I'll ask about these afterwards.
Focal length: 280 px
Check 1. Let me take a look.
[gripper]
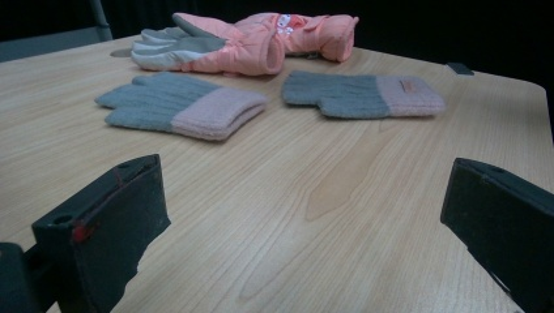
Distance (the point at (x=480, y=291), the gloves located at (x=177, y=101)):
10 inches
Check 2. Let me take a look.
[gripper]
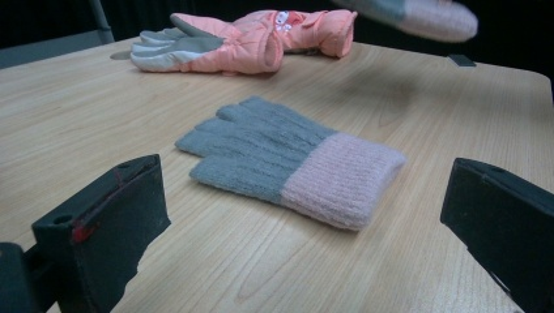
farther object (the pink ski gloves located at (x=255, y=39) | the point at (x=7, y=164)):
the pink ski gloves located at (x=255, y=39)
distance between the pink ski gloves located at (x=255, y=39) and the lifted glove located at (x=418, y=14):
7 inches
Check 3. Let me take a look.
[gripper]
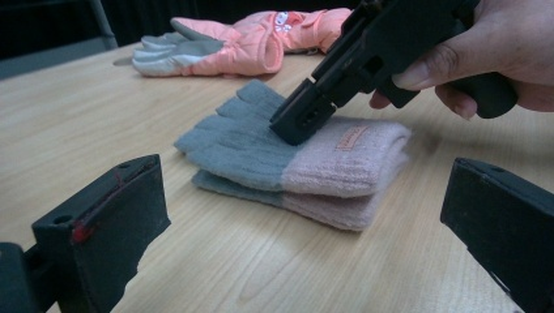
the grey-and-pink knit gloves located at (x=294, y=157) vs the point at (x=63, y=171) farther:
the point at (x=63, y=171)
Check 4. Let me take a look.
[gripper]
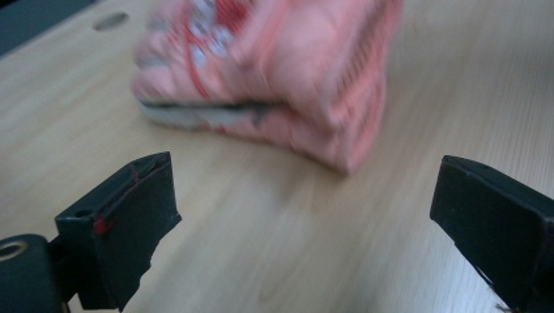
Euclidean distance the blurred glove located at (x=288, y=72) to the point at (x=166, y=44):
4 inches
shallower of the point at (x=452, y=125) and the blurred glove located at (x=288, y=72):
the blurred glove located at (x=288, y=72)
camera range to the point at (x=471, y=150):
7 inches
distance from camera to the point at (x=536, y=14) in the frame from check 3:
5 inches
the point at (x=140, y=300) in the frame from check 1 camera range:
5 inches
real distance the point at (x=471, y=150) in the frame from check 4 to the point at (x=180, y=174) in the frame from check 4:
8 inches
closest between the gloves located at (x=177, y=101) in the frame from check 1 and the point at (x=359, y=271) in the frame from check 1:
the point at (x=359, y=271) in the frame from check 1
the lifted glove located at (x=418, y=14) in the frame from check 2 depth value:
9 inches
